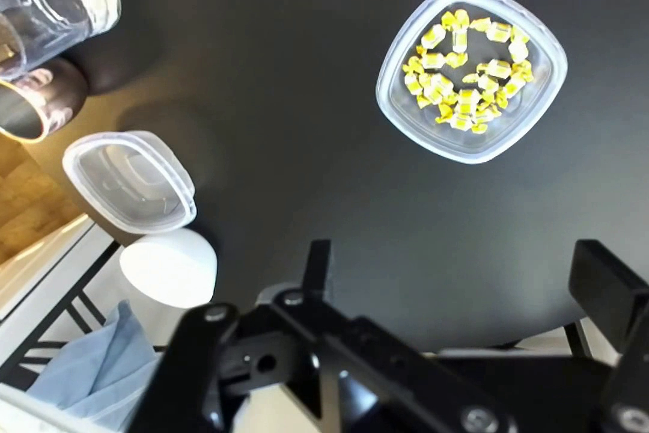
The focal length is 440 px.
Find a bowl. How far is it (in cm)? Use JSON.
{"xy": [472, 154], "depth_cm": 55.2}
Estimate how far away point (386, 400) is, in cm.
8.0
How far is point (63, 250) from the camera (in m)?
1.481
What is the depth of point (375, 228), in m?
0.683
